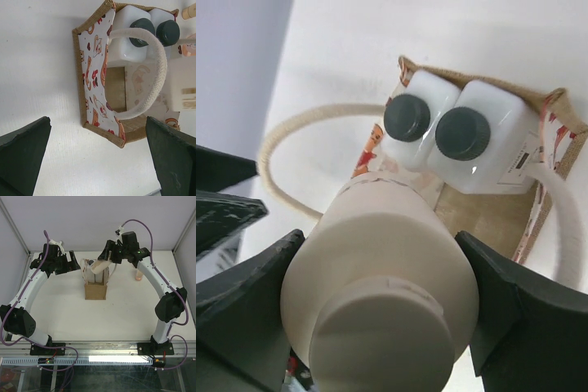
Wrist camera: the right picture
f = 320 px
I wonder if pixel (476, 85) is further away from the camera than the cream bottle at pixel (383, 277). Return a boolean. true
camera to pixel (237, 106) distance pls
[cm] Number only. 69.0
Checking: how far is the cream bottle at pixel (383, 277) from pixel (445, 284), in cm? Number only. 2.0
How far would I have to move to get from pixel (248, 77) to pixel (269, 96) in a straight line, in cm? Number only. 7.5
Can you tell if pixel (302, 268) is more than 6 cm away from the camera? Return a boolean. true
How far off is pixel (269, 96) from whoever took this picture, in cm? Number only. 66.4
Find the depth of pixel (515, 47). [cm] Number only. 36.3
